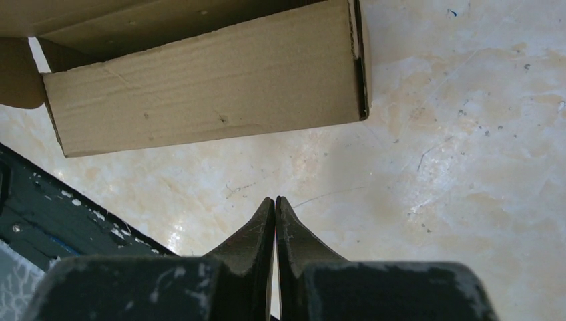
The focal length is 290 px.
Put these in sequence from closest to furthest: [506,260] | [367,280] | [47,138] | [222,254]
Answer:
[367,280] → [222,254] → [506,260] → [47,138]

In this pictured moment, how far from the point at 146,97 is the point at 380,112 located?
0.482 feet

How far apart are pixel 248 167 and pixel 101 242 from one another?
7.77 inches

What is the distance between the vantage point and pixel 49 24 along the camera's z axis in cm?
13.9

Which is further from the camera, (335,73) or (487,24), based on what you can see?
(487,24)

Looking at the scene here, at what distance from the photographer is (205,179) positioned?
10.02 inches

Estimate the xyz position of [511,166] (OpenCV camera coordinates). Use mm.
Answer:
(146, 3, 182)

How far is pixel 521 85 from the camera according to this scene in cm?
17.2

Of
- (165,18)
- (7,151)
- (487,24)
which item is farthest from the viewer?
(7,151)

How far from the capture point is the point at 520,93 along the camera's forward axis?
0.173m

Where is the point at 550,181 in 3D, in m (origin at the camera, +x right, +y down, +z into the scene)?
(0.166, 0.012, 0.177)

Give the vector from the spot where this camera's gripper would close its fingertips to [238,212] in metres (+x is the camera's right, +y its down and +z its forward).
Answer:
(-0.035, 0.023, 0.102)

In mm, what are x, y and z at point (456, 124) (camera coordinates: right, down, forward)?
(113, -25, 187)

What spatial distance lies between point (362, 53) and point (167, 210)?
232 millimetres

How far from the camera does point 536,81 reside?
0.557 feet

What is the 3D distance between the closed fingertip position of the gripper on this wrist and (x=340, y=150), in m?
0.084

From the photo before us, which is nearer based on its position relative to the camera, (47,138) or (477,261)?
(477,261)

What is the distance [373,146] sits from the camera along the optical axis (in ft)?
0.675

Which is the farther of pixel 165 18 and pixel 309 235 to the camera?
pixel 165 18

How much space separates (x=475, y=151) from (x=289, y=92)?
14.0cm

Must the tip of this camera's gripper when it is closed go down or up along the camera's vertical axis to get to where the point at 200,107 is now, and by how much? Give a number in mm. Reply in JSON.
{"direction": "up", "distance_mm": 47}

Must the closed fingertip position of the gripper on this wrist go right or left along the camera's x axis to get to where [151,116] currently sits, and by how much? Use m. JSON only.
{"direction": "left", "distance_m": 0.064}

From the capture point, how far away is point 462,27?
0.575 feet

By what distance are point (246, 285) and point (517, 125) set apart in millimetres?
205

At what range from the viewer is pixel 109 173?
287mm

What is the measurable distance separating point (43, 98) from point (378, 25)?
20.9cm

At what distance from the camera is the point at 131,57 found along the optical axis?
0.142 meters
